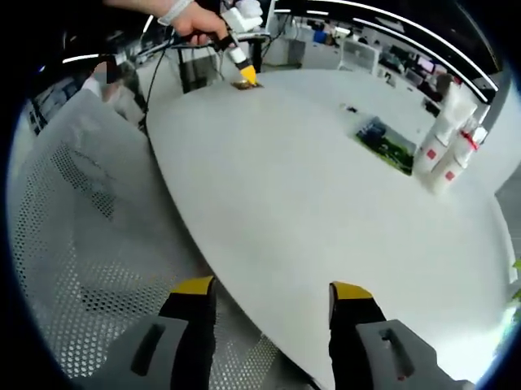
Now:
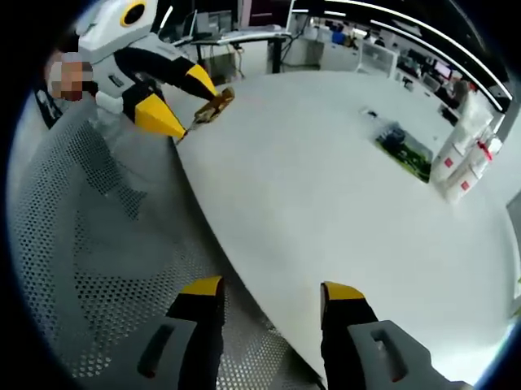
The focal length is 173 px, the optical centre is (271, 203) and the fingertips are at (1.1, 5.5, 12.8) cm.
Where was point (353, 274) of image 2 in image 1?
[349, 271]
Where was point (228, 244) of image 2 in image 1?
[210, 249]
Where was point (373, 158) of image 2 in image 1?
[355, 154]
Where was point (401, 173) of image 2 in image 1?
[384, 167]
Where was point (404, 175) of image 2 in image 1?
[386, 169]
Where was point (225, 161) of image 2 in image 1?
[203, 164]
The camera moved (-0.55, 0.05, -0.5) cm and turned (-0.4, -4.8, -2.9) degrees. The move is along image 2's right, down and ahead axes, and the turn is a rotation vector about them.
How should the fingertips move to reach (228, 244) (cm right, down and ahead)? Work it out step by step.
Match in image 1: (210, 249)
Lens distortion: small
With the camera's turn undone = (210, 249) rotated by (0.4, 4.8, 2.9) degrees = (224, 244)
Shift in x = 224 - 228 = -4 px, too small to triangulate
Depth by eye ≈ 14.7 cm
Right of the camera ≈ -3.8 cm
Down from the camera ≈ 3.6 cm
From the fingertips = (right, down, depth) - fingertips = (-3.8, 3.6, 14.7) - (1.1, 5.5, 12.8) = (-4.9, -1.9, 1.9) cm
Between the fingers? no
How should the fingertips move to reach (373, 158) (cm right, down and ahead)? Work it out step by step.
Match in image 1: (355, 154)
Lens distortion: too large to triangulate
Depth by eye ≈ 21.4 cm
Right of the camera ≈ 14.8 cm
Down from the camera ≈ -6.5 cm
From the fingertips = (right, down, depth) - fingertips = (14.8, -6.5, 21.4) - (1.1, 5.5, 12.8) = (13.7, -12.0, 8.6) cm
Between the fingers? no
